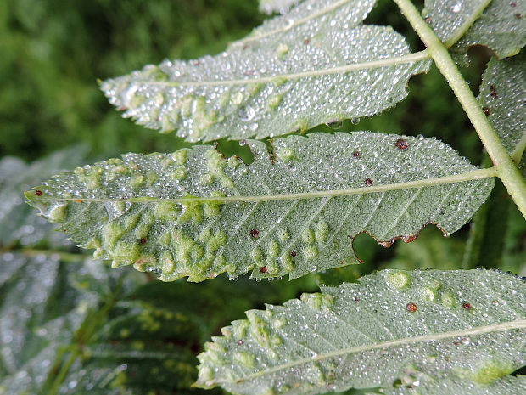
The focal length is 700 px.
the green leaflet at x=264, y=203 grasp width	0.017 m.
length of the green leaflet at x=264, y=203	0.058 m.
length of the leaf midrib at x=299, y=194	0.057 m.
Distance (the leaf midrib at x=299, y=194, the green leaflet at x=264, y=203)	0.005 m.
